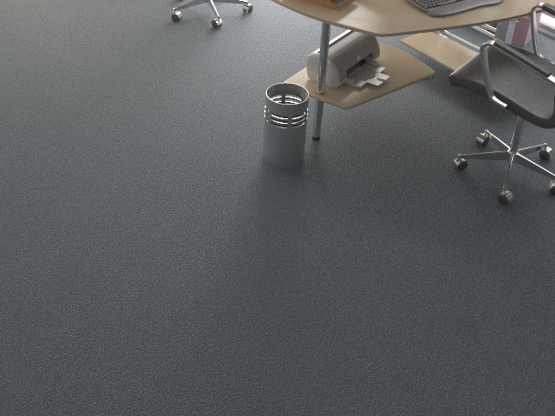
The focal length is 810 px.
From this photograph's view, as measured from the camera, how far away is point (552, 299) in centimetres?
336

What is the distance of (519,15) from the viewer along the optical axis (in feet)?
12.5

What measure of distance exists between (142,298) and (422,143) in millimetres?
1763

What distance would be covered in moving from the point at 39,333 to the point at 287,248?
1079 millimetres

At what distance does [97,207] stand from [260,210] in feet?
2.43

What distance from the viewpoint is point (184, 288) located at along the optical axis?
3.30m

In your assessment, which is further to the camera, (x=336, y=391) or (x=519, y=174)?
(x=519, y=174)

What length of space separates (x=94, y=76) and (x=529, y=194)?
2.47 meters

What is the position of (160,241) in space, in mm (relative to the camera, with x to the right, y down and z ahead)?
(-505, 145, 3516)

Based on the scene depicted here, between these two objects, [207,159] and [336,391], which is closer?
[336,391]

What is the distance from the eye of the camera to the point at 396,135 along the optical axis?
4.27 meters

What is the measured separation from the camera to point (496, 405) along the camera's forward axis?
2.93m

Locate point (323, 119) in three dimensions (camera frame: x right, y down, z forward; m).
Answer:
(0.25, -0.48, 4.35)

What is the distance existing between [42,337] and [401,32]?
200 cm

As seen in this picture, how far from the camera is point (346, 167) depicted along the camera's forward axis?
13.2 ft

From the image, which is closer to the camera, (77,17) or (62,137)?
(62,137)

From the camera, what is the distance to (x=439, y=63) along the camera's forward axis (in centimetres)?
466

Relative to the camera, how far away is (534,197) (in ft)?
12.8

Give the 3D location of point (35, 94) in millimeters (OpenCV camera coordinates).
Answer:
(-1329, -627, 4414)

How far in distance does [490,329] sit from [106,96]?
7.95ft

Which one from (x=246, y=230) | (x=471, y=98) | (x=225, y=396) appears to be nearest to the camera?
(x=225, y=396)

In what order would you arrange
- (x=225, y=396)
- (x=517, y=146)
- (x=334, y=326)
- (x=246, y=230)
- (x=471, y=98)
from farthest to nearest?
(x=471, y=98) > (x=517, y=146) > (x=246, y=230) > (x=334, y=326) > (x=225, y=396)

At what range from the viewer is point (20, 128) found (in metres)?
4.14
